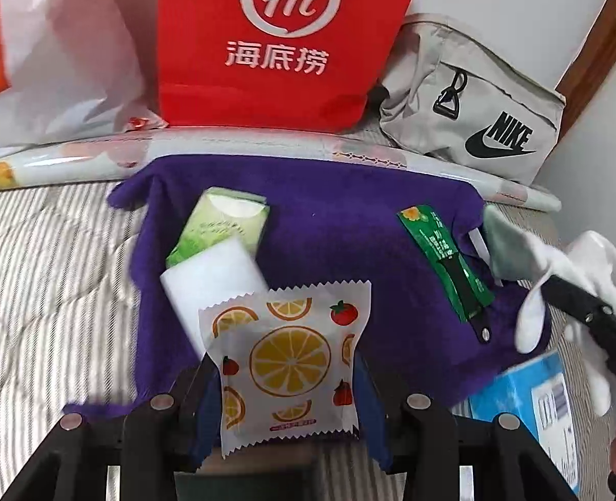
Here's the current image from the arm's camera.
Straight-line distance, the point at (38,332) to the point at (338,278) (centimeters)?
23.7 cm

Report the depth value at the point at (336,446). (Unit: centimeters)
The point at (336,446) sits about 18.2 cm away.

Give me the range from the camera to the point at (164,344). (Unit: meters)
0.159 m, roughly.

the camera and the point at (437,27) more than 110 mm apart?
yes

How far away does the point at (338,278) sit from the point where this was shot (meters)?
0.249 m, roughly.

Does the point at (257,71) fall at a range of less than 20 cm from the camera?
no

